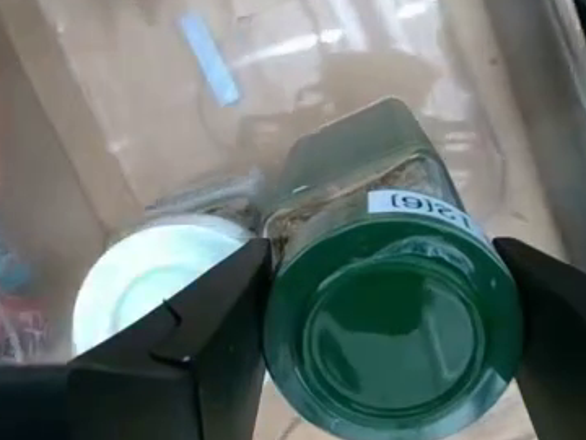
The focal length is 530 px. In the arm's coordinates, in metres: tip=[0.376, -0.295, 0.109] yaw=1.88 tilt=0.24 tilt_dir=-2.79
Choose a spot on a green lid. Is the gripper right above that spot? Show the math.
Green lid: at (394, 338)
Spot straight below the gripper: (380, 258)
Error right in the picture ≈ 0.000 m
Error up in the picture ≈ -0.005 m
Picture right, in the arm's axes = (cos(yaw), sin(yaw)) = (cos(1.88), sin(1.88)) = (-0.304, 0.953)
Picture up, in the arm's axes = (-sin(yaw), cos(yaw)) = (-0.953, -0.304)
Move = error right × picture right + error up × picture up = 0.000 × (-0.304, 0.953) + (-0.005) × (-0.953, -0.304) = (0.005, 0.002) m
Goal = tip + move = (0.376, -0.295) + (0.005, 0.002) = (0.381, -0.293) m
Length of the move = √(0.005² + 0.002²) = 0.005 m
Lined up (within 0.02 m)? 0.005 < 0.02, so yes
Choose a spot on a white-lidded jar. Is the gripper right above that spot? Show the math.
White-lidded jar: at (132, 274)
Spot straight below the gripper: (380, 258)
Error right in the picture ≈ -0.054 m
Error up in the picture ≈ -0.006 m
Picture right, in the arm's axes = (cos(yaw), sin(yaw)) = (cos(1.88), sin(1.88)) = (-0.304, 0.953)
Picture up, in the arm's axes = (-sin(yaw), cos(yaw)) = (-0.953, -0.304)
Move = error right × picture right + error up × picture up = -0.054 × (-0.304, 0.953) + (-0.006) × (-0.953, -0.304) = (0.022, -0.050) m
Goal = tip + move = (0.376, -0.295) + (0.022, -0.050) = (0.398, -0.345) m
Length of the move = √(0.022² + (-0.050)²) = 0.055 m
Lined up (within 0.02 m)? 0.055 ≥ 0.02, so no
